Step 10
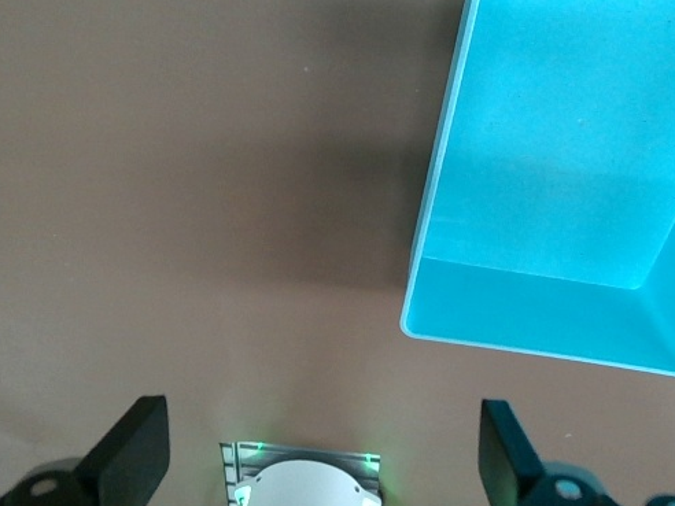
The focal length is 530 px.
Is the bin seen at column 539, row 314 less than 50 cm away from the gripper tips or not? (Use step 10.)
Yep
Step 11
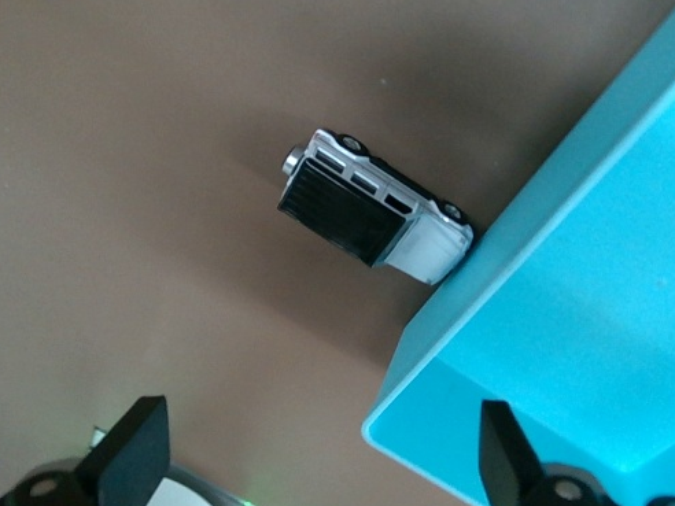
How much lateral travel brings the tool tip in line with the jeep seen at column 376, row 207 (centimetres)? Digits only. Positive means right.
+2.0
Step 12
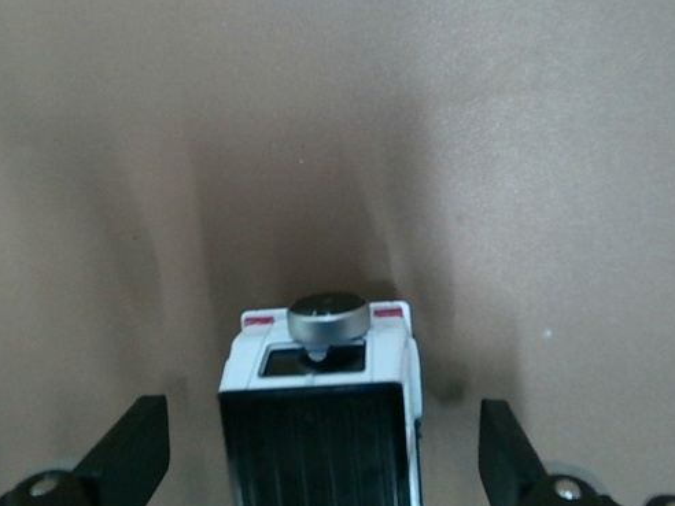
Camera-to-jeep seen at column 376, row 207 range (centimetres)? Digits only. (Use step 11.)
31.4
